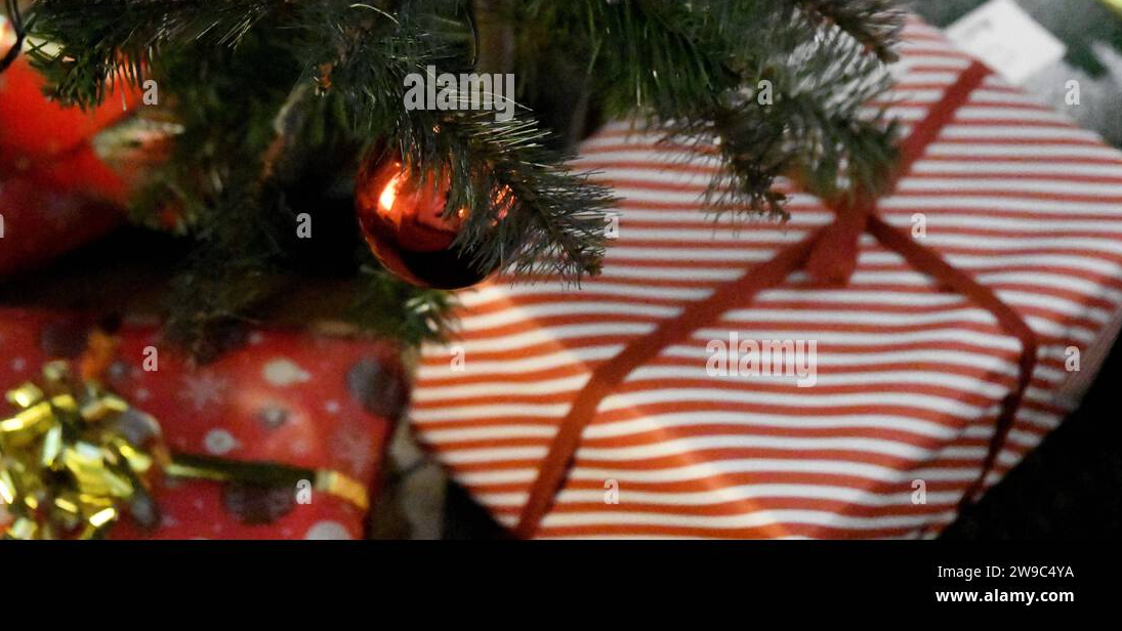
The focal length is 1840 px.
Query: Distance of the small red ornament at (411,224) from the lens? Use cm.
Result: 61.1
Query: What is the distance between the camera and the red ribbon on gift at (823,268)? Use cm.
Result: 79.4
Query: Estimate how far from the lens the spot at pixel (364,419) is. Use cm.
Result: 79.7
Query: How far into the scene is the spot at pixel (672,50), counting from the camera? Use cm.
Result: 65.8
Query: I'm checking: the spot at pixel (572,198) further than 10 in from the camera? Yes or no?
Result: yes
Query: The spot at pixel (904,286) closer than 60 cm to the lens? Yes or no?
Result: no
